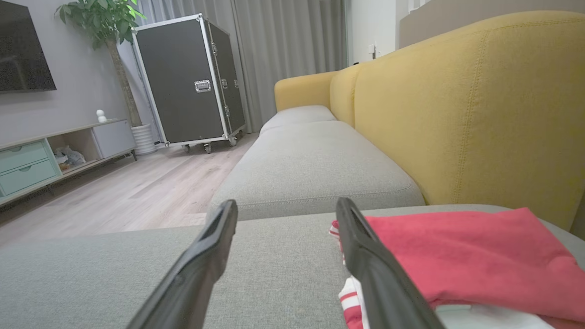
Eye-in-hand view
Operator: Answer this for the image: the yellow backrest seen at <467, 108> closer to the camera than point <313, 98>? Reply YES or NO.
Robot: YES
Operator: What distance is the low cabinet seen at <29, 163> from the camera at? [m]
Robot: 1.654
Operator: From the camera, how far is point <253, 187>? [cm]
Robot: 63.9
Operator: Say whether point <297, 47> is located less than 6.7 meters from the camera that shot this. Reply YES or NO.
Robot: YES
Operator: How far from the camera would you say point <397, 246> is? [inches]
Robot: 8.8
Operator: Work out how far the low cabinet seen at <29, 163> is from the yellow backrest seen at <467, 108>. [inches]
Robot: 100.0
